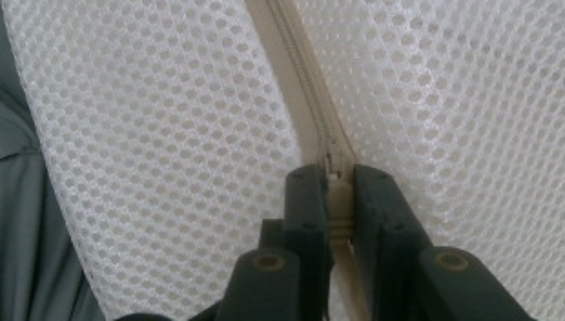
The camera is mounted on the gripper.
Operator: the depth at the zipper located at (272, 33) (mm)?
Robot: The depth is 99 millimeters.
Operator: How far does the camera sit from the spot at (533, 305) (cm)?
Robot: Close to 12.1 centimeters.
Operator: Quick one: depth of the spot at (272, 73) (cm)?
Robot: Roughly 9.9 centimeters.
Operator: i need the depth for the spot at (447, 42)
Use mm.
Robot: About 101 millimeters from the camera.
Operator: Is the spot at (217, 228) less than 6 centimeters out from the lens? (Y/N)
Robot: N
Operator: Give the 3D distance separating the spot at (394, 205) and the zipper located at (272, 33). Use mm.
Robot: roughly 51 millimeters
